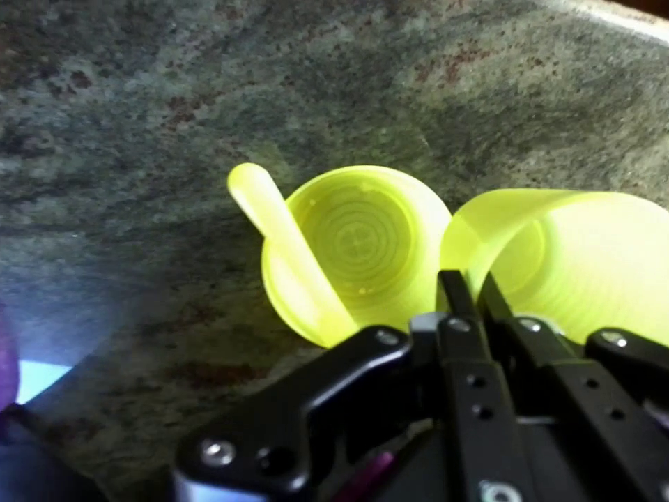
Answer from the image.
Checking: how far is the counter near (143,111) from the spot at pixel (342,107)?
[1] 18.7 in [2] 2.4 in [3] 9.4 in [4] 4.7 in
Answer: [4]
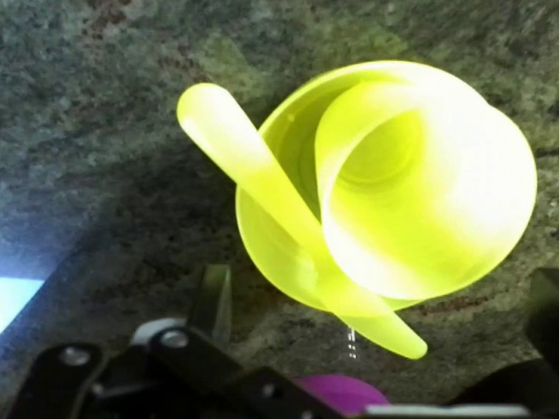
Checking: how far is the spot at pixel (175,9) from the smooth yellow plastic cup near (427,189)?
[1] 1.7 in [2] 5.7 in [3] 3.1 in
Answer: [2]
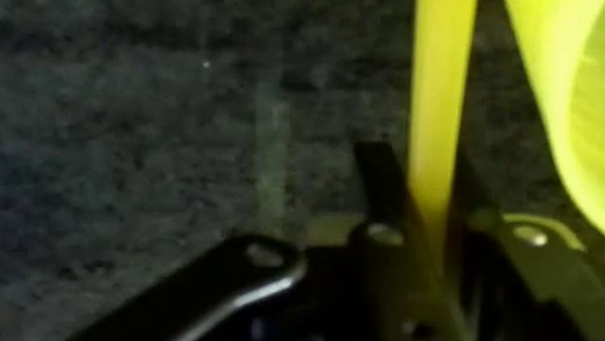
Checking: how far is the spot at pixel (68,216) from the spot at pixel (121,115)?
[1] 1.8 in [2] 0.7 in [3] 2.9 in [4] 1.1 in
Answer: [4]
